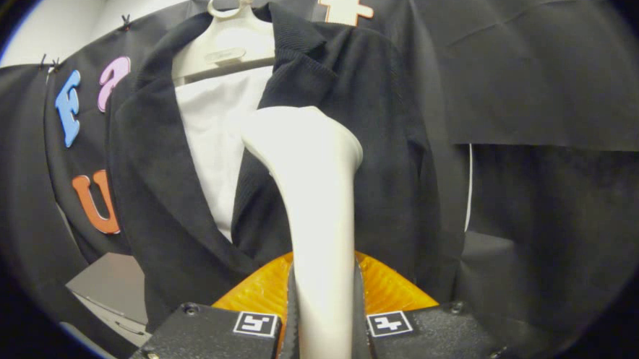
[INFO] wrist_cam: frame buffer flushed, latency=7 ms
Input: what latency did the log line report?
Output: The log reported a latency of 7 ms.
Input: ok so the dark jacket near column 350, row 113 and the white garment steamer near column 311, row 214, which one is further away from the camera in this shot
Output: The dark jacket.
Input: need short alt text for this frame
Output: Gripper holding white tool near hanging dark jacket
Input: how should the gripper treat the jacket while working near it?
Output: Move gently and avoid snagging the fabric or knocking it off its hanger.
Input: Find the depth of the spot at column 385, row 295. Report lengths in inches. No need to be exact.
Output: 4 inches.
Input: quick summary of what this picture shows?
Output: A gripper holds a white, handheld steamer-like tool up in front of a dark jacket on a hanger, with black fabric and colorful letters behind it.
